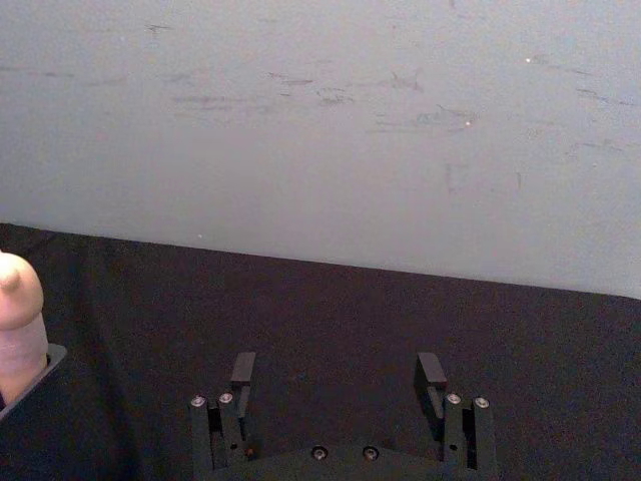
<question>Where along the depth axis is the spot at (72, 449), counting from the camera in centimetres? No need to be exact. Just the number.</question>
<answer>23</answer>
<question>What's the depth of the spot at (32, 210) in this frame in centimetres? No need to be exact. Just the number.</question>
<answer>47</answer>
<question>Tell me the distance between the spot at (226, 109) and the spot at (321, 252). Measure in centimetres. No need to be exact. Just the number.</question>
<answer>17</answer>
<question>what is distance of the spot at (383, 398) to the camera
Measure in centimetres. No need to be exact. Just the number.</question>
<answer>28</answer>
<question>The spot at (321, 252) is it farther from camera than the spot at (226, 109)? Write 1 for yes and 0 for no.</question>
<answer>1</answer>
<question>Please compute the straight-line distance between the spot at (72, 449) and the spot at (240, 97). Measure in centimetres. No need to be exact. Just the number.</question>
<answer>30</answer>
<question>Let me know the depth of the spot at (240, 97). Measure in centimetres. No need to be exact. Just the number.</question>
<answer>36</answer>
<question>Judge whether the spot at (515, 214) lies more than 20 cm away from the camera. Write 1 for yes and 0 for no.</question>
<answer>1</answer>
